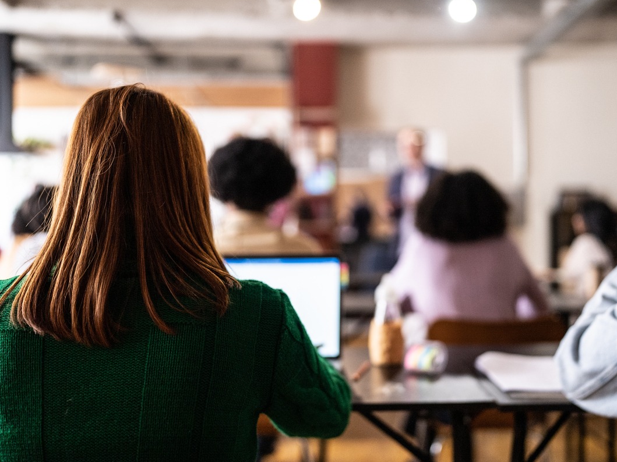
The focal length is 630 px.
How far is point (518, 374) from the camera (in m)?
1.673
